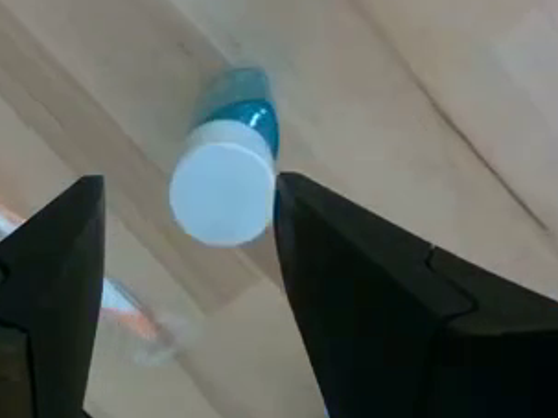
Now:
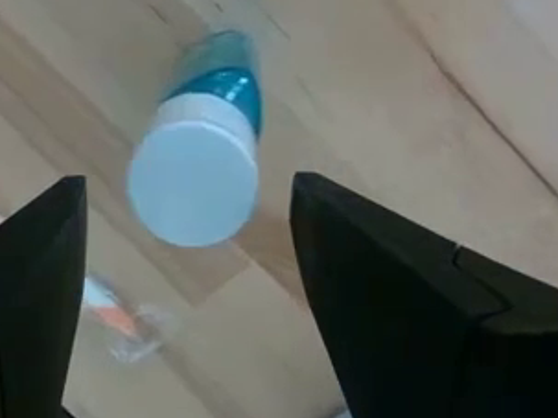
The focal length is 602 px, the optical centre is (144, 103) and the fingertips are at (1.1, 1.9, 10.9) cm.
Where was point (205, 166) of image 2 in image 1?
[236, 177]
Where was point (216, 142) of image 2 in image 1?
[246, 161]
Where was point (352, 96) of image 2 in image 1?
[354, 126]
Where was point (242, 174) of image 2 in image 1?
[264, 188]
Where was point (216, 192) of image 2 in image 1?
[242, 205]
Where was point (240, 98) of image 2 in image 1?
[261, 125]
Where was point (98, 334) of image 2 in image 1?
[122, 339]
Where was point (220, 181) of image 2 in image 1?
[245, 195]
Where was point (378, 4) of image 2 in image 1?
[378, 48]
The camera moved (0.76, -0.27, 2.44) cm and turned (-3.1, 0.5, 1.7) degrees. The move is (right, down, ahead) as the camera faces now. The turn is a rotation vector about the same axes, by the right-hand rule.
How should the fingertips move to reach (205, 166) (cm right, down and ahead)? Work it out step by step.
Same point in image 1: (236, 177)
Lens distortion: small
Without the rotation = (236, 177) rotated by (3.1, -0.5, -1.7) degrees = (232, 141)
Disparity in x = 232 − 205 = 27 px
Pixels from centre = 232 − 144 = 88 px
Depth = (focal length × move right − pixels from centre × move ahead) / disparity = (602 × 0.76 − 88 × 2.44) / 27 = (457.52 − 214.72) / 27 = 242.8 / 27 = 9.0 cm
Right of the camera = (x − centre x) × depth / focal length = (205 − 144) × 9.0 / 602 = 0.9 cm
Down from the camera = (y − centre y) × depth / focal length = (166 − 103) × 9.0 / 602 = 0.9 cm
Offset = (right, down, depth) − fingertips = (0.9, 0.9, 9.0) − (1.1, 1.9, 10.9) = (-0.2, -1.0, -1.9) cm
Is that point where the fingertips would close? maybe
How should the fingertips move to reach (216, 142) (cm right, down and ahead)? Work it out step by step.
Same point in image 1: (246, 161)
Lens distortion: small
Without the rotation = (246, 161) rotated by (3.1, -0.5, -1.7) degrees = (241, 125)
Disparity in x = 241 − 216 = 25 px
Pixels from centre = 241 − 144 = 97 px
Depth = (focal length × move right − pixels from centre × move ahead) / disparity = (602 × 0.76 − 97 × 2.44) / 25 = (457.52 − 236.68) / 25 = 220.84 / 25 = 8.8 cm
Right of the camera = (x − centre x) × depth / focal length = (216 − 144) × 8.8 / 602 = 1.1 cm
Down from the camera = (y − centre y) × depth / focal length = (142 − 103) × 8.8 / 602 = 0.6 cm
Offset = (right, down, depth) − fingertips = (1.1, 0.6, 8.8) − (1.1, 1.9, 10.9) = (0.0, -1.3, -2.1) cm
Is that point where the fingertips would close? no
